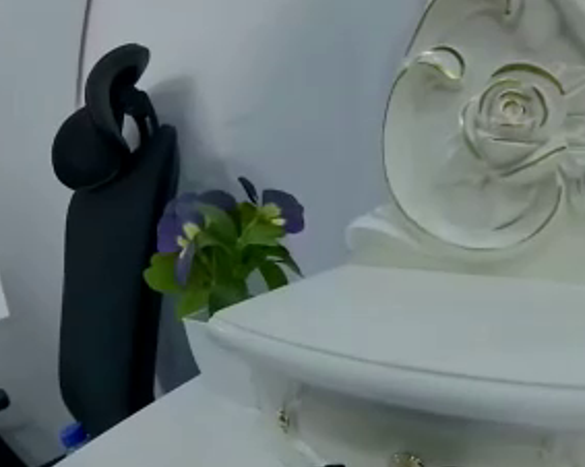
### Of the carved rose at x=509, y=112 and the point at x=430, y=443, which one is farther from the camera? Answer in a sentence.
Given the point at x=430, y=443 and the carved rose at x=509, y=112, the farther one from the lens is the carved rose.

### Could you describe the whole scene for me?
A white piece of furniture with curved edges and ornate floral carving fills the right side of the view. Purple flowers with green leaves sit beside it, and a tall black chair with a headrest stands against a pale wall on the left.

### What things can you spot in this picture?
Black chair, purple flowers, white carved furniture

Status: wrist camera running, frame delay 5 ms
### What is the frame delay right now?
5 ms

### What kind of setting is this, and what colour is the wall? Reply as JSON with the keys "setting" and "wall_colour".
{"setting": "indoors", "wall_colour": "pale grey"}

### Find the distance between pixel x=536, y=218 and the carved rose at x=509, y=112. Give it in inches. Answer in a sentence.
The carved rose at x=509, y=112 lies at a distance from pixel x=536, y=218 of about 2.5 inches.

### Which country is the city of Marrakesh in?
Marrakesh is in Morocco.

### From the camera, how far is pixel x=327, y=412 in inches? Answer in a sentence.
The depth of pixel x=327, y=412 is 4.1 inches.

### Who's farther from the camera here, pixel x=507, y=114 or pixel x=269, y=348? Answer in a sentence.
Given pixel x=507, y=114 and pixel x=269, y=348, the farther one from the lens is pixel x=507, y=114.

